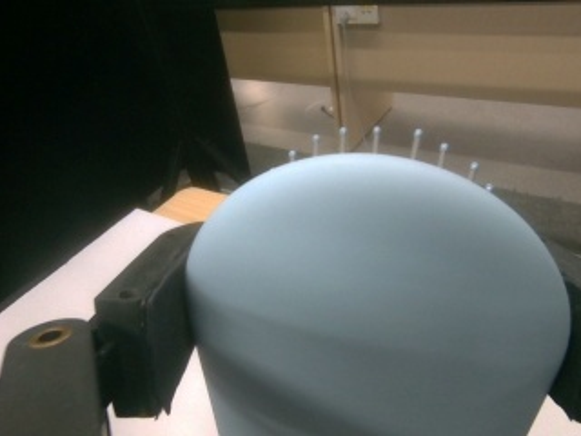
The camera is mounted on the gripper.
Query: How much distance lies between pixel (267, 126) and pixel (538, 189), point to point? Report lengths in m. A rough figure will do. Just the number.
Result: 1.48
Query: is the camera less than 1 m away from pixel (269, 140)
Result: No.
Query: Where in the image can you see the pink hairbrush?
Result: Can't see any pink hairbrush.
Query: Point to a blue hairbrush.
Result: (373, 291)
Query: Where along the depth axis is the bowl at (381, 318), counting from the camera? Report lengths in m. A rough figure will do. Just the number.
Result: Bowl not found.
